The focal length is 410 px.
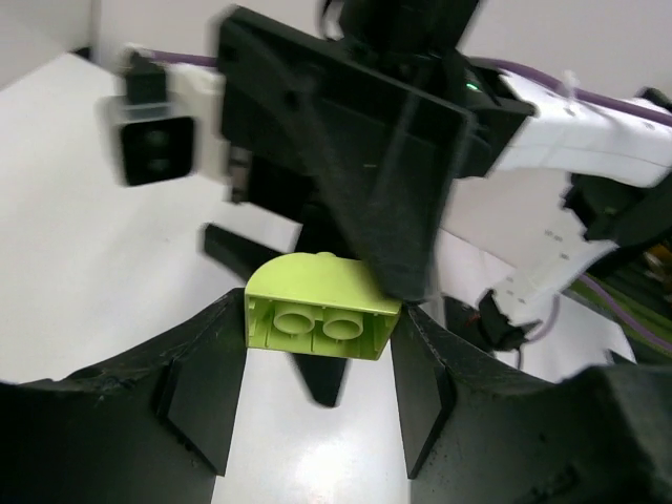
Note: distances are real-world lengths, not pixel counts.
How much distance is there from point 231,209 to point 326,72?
523mm

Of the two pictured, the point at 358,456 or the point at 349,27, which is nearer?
the point at 349,27

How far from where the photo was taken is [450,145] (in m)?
0.157

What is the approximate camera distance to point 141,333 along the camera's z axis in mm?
464

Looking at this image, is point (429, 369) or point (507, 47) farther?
point (507, 47)

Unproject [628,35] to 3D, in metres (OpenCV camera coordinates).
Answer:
(0.426, -0.322, 0.595)

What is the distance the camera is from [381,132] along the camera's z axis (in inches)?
6.12

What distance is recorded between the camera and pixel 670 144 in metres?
0.331

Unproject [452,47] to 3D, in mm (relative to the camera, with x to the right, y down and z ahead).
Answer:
(64, -116, 227)

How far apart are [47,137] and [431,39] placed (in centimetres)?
57.1

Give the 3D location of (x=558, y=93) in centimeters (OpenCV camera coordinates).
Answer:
(16.8, -12.2, 30.8)

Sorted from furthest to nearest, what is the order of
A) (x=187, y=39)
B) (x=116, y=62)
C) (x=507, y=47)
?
(x=116, y=62), (x=187, y=39), (x=507, y=47)

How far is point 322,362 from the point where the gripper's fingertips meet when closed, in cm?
5.6

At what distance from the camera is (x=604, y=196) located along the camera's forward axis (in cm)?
41.4

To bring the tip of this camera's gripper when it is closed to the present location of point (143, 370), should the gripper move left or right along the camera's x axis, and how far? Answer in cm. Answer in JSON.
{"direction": "left", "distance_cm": 3.0}

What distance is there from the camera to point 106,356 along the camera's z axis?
0.433 meters

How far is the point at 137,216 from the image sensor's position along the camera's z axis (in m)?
0.555

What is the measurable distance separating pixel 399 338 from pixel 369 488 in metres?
0.439

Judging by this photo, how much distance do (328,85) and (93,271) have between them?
0.440 meters

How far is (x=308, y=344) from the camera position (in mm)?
140

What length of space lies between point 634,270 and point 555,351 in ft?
11.801

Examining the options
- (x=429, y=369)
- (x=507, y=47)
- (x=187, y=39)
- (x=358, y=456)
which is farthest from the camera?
(x=187, y=39)

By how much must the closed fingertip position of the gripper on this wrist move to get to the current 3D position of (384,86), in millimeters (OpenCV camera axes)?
(24, -79, 1)

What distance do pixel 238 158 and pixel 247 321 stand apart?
11.0cm

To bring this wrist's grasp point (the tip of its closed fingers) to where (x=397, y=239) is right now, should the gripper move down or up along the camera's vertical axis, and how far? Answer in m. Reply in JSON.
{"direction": "up", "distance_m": 0.022}

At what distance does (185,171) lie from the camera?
0.230 m

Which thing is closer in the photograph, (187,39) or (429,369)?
(429,369)
